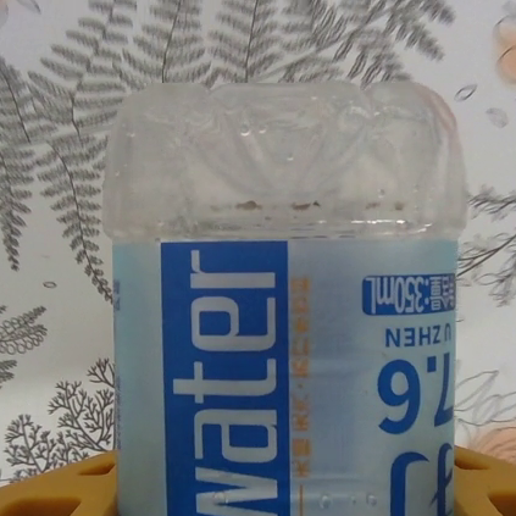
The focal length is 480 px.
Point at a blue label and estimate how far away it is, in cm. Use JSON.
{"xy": [225, 315], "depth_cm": 6.1}
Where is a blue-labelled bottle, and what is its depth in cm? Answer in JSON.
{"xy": [284, 220], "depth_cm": 6.6}
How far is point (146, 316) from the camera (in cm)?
6.3
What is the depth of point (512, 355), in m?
0.144
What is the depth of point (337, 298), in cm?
6.1
